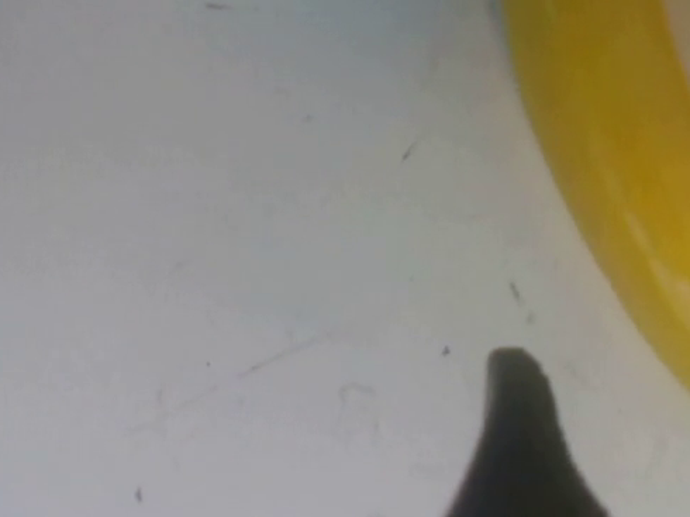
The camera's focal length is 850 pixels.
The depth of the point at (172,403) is 0.243 metres.
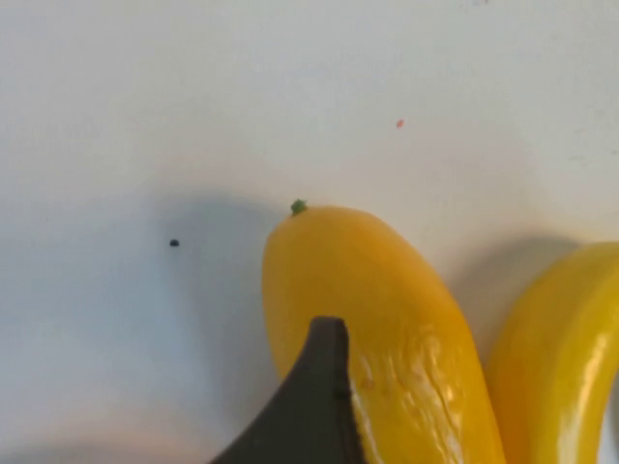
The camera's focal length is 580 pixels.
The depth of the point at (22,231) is 0.210 metres.
